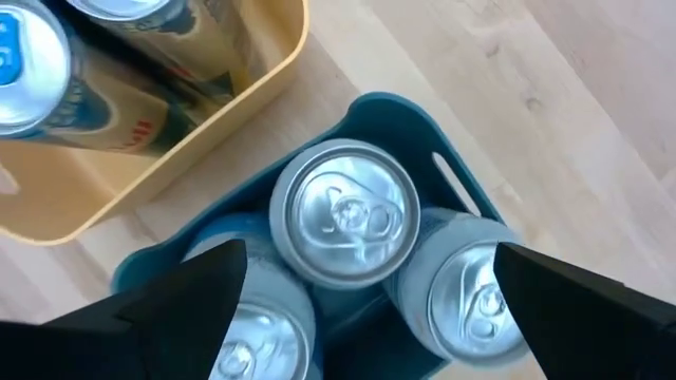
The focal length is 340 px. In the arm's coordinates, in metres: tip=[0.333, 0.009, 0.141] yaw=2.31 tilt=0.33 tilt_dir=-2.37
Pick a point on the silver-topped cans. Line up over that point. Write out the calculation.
Silver-topped cans: pixel (345, 214)
Where the gripper would land: (364, 237)
Error right in the image ≈ -0.008 m
Error up in the image ≈ 0.009 m
Image right, in the arm's axes = (cos(yaw), sin(yaw)) = (cos(2.31), sin(2.31)) = (-0.674, 0.739)
Image up, in the arm's axes = (-sin(yaw), cos(yaw)) = (-0.739, -0.674)
Move = error right × image right + error up × image up = -0.008 × (-0.674, 0.739) + 0.009 × (-0.739, -0.674) = (-0.001, -0.012) m
Goal = tip + move = (0.333, 0.009) + (-0.001, -0.012) = (0.332, -0.003) m
Distance to move = √((-0.001)² + (-0.012)²) = 0.012 m
Lined up before moving (within 0.02 m)? 0.012 < 0.02, so yes
